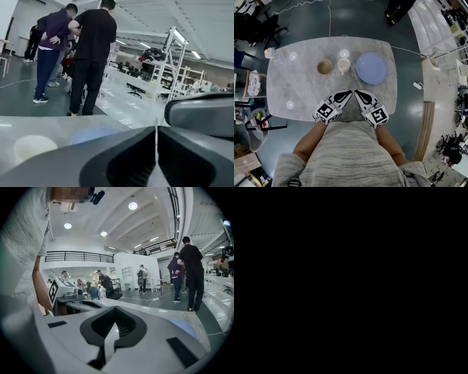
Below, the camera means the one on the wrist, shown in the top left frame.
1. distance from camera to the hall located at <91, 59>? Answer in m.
Looks like 1.569 metres.
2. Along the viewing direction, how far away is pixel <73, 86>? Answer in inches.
The camera is 66.8 inches from pixel <73, 86>.
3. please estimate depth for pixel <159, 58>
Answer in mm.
Close to 1777 millimetres.
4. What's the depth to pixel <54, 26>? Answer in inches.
The depth is 75.8 inches.
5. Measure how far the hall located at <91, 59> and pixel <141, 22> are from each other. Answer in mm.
Around 3622 millimetres, point to point.
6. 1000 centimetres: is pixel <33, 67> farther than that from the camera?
no
